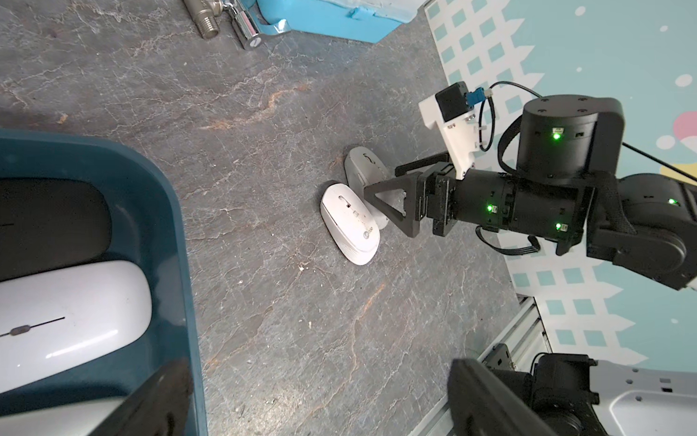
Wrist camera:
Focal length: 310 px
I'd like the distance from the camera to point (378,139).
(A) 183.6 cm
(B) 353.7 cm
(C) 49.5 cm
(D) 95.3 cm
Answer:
C
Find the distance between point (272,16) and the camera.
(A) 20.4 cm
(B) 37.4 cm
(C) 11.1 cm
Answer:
B
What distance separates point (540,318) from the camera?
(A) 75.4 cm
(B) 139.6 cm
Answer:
A
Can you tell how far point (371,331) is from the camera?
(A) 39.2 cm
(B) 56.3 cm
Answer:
A
